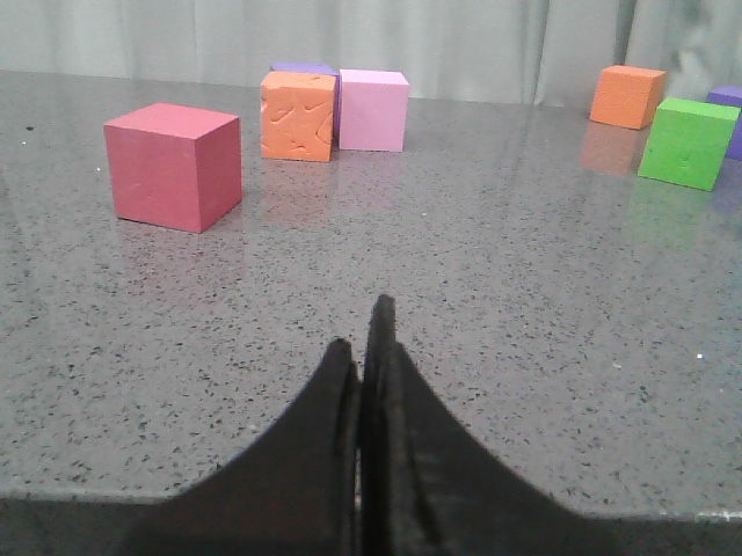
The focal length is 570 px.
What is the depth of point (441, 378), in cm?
24.4
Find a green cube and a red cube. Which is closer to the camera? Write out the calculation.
Green cube: at (691, 132), depth ≈ 47.9 cm
Red cube: at (174, 155), depth ≈ 33.4 cm
Depths: 33.4 < 47.9
Closer: red cube
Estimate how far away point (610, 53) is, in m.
0.73
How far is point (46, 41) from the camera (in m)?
0.72
